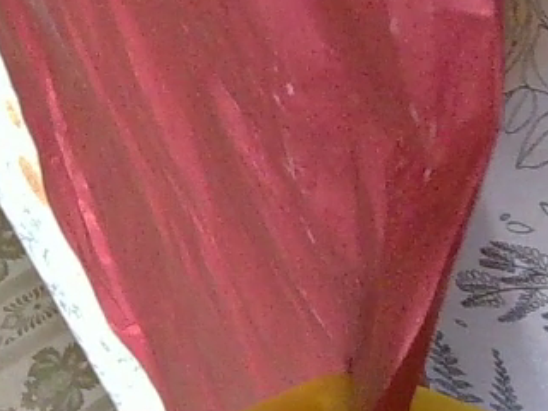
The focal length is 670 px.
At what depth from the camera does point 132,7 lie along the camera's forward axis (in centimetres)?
18.9

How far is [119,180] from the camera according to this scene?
0.861ft

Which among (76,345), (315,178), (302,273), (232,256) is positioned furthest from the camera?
(76,345)

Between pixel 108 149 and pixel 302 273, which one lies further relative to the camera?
pixel 108 149

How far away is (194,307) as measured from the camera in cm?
26.2

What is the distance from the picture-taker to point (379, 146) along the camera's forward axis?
0.138 m

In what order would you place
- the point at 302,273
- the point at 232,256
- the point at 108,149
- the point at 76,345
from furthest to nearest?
the point at 76,345 > the point at 108,149 > the point at 232,256 > the point at 302,273

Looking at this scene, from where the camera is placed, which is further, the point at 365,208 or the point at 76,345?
the point at 76,345

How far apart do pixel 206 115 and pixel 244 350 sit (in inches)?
3.80

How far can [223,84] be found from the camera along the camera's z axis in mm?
172

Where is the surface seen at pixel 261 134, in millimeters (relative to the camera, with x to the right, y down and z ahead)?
(-3, -18, 169)

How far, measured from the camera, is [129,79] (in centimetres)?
21.3

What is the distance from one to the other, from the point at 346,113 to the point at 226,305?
116 mm

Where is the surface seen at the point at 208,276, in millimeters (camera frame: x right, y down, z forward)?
(-22, 24, 238)

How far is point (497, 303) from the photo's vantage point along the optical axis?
147mm

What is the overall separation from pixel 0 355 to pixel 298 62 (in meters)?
0.561

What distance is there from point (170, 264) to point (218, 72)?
10.9cm

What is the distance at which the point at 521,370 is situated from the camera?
5.99 inches

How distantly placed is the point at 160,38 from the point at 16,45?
0.436 ft

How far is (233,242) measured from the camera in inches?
8.31

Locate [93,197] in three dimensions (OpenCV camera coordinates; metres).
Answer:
(-0.077, -0.004, 0.296)
